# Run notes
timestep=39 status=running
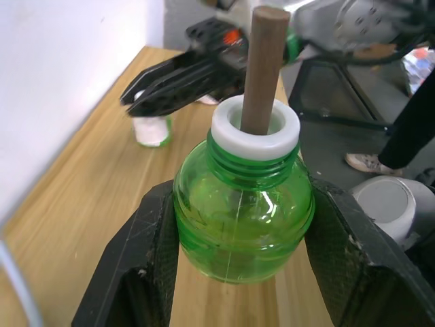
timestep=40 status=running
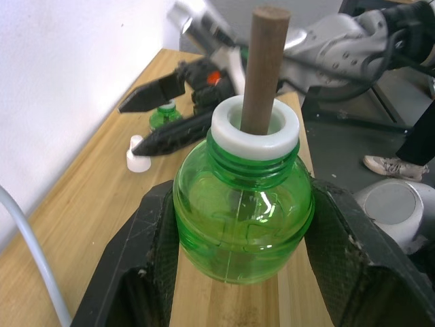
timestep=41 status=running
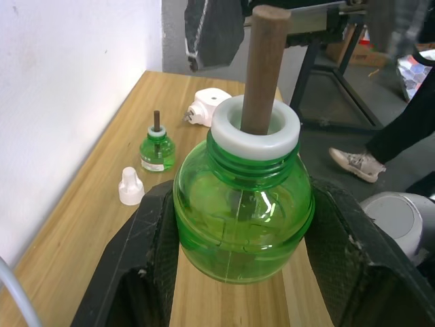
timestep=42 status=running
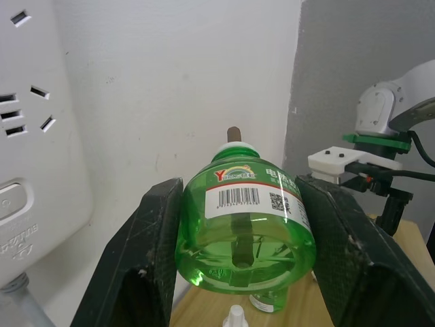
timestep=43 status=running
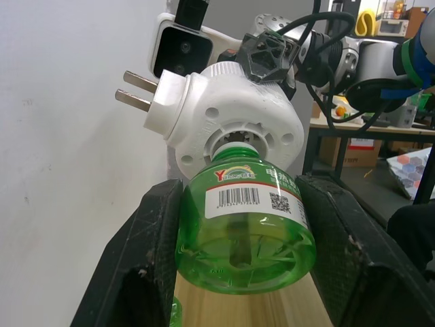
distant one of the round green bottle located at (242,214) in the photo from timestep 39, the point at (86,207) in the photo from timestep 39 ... The point at (86,207) in the photo from timestep 39
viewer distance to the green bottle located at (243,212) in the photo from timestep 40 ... 7.0 centimeters
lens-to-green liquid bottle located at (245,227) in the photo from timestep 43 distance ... 6.6 centimeters
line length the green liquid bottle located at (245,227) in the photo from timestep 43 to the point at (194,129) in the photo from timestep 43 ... 5.9 centimeters
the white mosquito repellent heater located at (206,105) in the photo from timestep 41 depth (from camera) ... 41.4 centimeters
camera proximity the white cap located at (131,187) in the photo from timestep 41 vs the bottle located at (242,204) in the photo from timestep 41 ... The bottle
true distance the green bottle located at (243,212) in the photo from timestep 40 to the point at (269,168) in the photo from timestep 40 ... 1.4 centimeters
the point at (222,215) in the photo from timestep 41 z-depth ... 7.0 centimeters
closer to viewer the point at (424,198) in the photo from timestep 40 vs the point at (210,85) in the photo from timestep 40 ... The point at (210,85) in the photo from timestep 40
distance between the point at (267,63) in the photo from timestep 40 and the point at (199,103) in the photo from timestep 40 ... 17.5 centimeters
